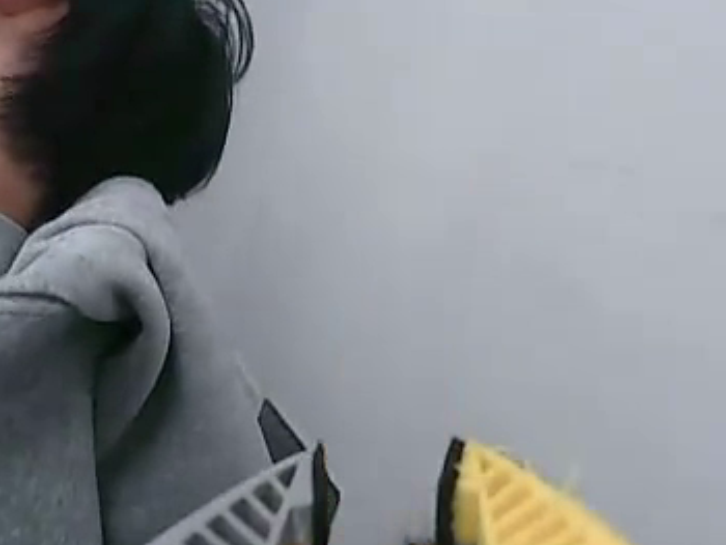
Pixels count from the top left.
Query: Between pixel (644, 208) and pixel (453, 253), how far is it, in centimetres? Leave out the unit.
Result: 25.3
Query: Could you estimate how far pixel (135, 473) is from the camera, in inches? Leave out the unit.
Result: 17.7
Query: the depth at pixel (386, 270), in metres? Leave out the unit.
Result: 1.121
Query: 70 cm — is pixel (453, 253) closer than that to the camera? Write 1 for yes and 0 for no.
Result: 0
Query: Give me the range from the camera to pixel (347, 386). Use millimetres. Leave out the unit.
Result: 1166
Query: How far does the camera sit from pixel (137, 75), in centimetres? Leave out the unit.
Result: 54.9
